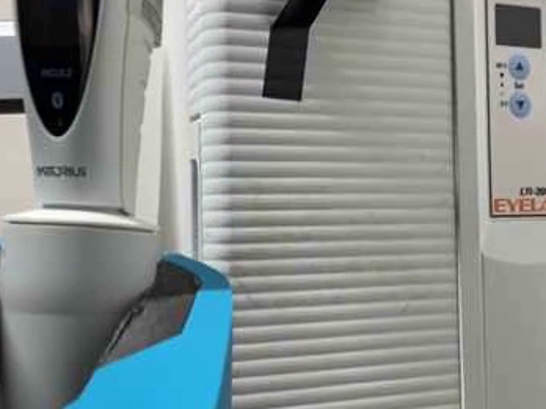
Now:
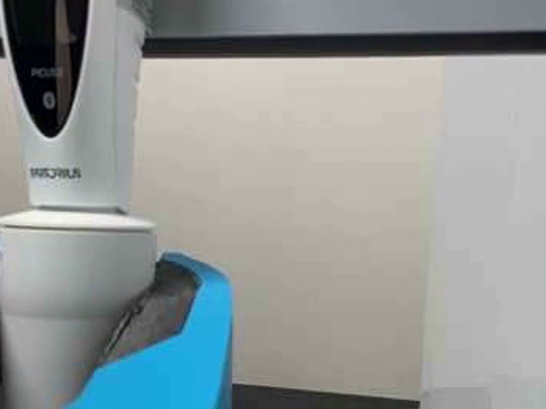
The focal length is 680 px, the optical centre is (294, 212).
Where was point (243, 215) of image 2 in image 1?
out of view
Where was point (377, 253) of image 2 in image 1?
hidden
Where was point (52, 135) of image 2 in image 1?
moved
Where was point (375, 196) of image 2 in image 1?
hidden
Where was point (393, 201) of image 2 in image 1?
hidden
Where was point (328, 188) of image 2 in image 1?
hidden
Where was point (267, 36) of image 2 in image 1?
out of view
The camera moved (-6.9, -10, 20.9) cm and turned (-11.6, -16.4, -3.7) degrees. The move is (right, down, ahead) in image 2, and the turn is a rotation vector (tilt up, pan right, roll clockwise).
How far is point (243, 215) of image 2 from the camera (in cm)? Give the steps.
Match in image 1: out of view, so can't triangulate
Depth ≈ 79.2 cm
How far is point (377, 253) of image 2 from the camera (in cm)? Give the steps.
Match in image 1: hidden, so can't triangulate
Depth ≈ 76.1 cm
